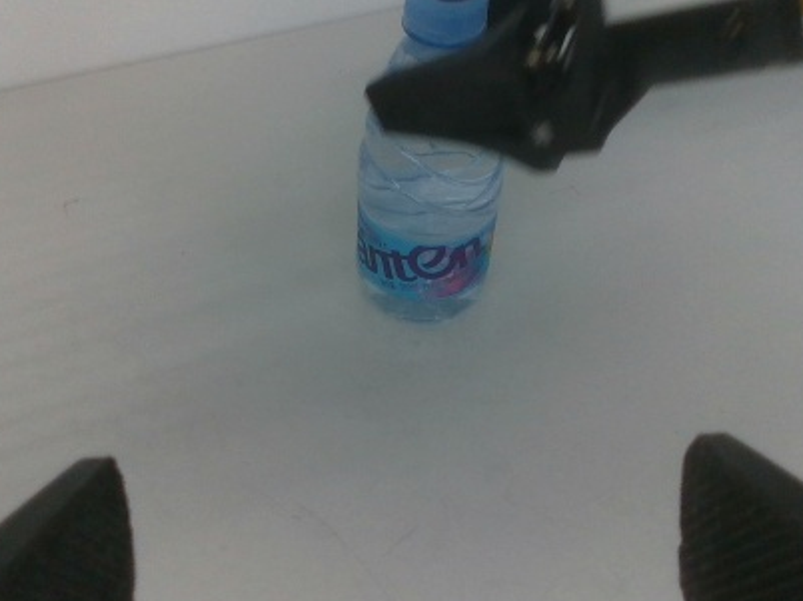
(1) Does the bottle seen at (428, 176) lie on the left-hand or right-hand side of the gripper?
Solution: right
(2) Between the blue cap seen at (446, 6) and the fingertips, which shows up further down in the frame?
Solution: the fingertips
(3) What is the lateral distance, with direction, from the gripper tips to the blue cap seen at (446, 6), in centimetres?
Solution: right: 1.9 centimetres
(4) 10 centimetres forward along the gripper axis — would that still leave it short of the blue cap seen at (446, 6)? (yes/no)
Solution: yes
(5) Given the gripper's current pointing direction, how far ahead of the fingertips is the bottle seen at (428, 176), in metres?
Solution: 0.263 metres
